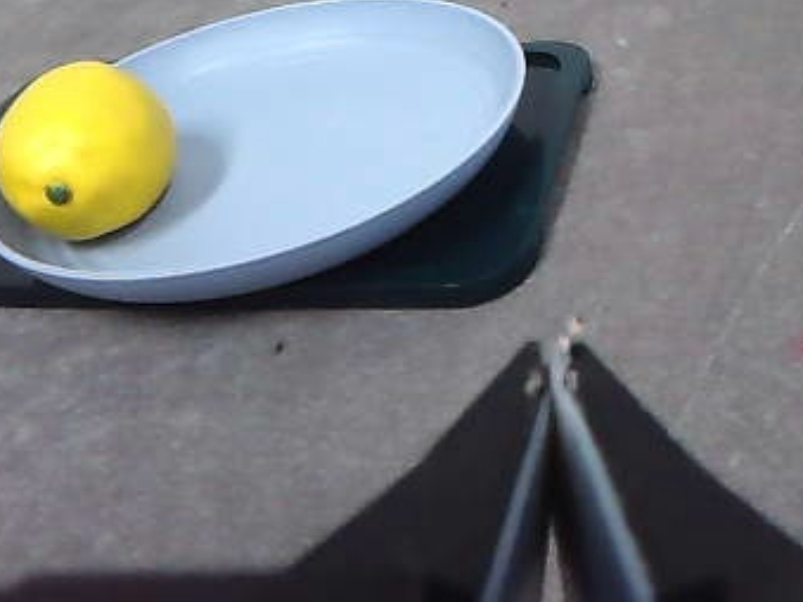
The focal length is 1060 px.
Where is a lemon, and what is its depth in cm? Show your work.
Position in the image: (86, 143)
Endpoints: (20, 215), (148, 87)
Span in the image = √((148 − 20)² + (215 − 87)²) = 181 px
Real span ≈ 6.0 cm
Distance from the camera = focal length × real span / span in the image = 1060 × 6.0 / 181 = 35.1 cm
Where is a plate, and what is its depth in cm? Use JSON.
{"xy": [332, 119], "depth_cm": 42.2}
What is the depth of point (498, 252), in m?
0.342
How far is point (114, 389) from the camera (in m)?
0.327
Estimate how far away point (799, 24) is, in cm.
45.1
